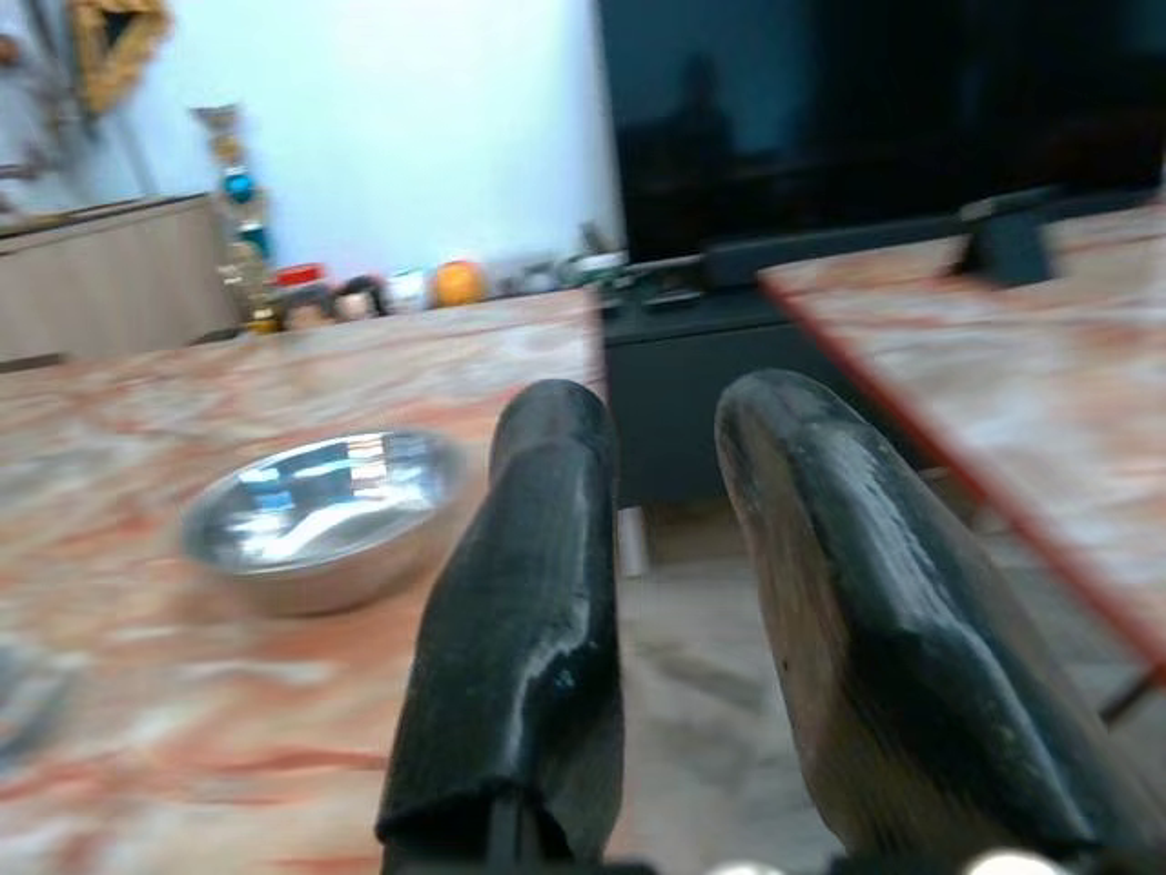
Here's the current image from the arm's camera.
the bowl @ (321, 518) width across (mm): 127
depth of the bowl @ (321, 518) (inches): 15.4
